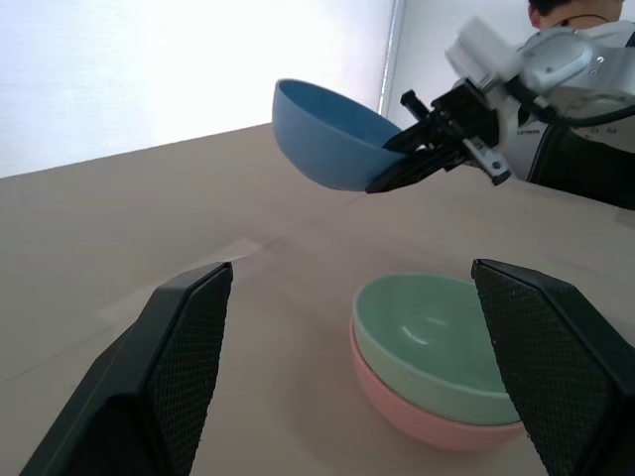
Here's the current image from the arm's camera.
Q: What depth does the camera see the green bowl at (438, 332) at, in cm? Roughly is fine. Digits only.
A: 31
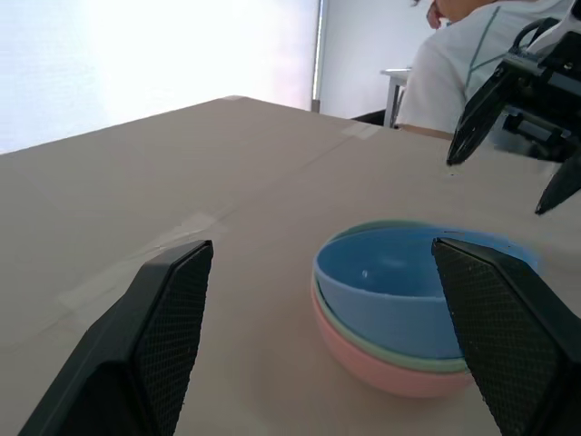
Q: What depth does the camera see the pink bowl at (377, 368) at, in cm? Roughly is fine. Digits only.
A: 21
